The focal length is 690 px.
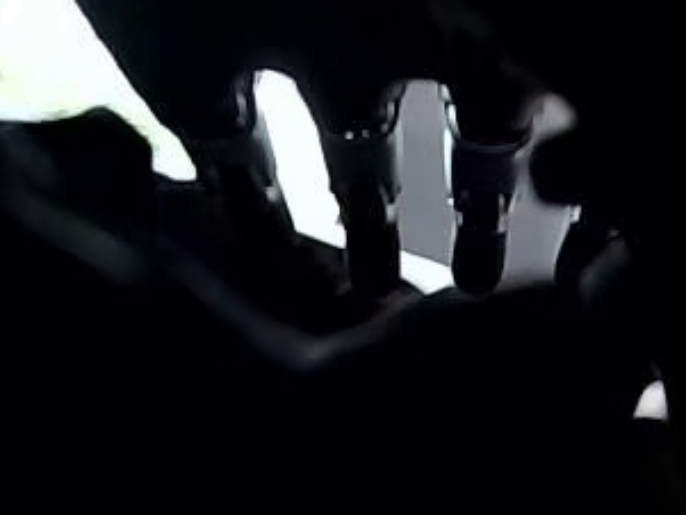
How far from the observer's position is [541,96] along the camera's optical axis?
0.273ft

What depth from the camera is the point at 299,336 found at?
14.6 centimetres

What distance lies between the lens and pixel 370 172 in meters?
0.132

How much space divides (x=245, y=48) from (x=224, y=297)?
71mm

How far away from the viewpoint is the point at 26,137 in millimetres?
191

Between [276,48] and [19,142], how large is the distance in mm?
120

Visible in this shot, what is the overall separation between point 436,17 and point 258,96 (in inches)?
2.07

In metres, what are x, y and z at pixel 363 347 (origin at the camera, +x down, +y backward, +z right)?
(0.018, -0.138, 0.004)

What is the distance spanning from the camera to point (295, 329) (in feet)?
0.520

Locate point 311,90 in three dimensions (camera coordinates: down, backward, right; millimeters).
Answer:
(-21, -98, -4)

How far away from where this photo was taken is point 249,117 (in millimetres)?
119

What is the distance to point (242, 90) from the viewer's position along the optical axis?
0.356 ft

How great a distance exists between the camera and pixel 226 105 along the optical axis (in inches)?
4.36

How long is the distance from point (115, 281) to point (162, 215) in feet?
0.120

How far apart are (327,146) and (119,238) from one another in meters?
0.066

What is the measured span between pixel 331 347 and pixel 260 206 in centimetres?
3.3

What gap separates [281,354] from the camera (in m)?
0.141

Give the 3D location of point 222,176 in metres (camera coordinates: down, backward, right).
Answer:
(-0.014, -0.135, -0.021)
